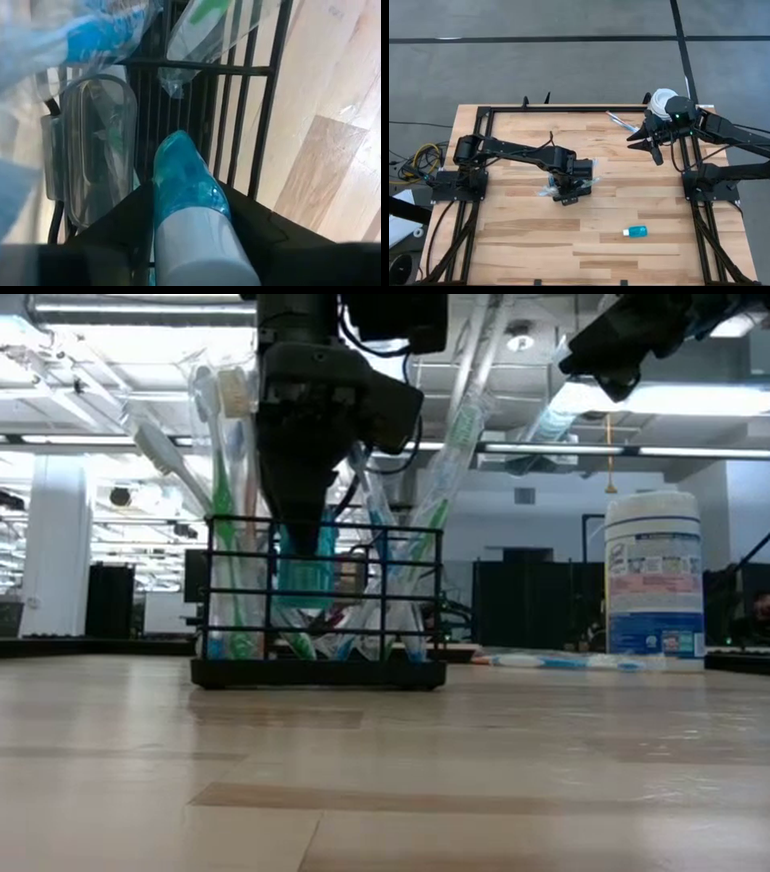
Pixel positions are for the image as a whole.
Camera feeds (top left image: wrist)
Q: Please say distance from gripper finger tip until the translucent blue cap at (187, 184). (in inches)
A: I estimate 1.1 inches.
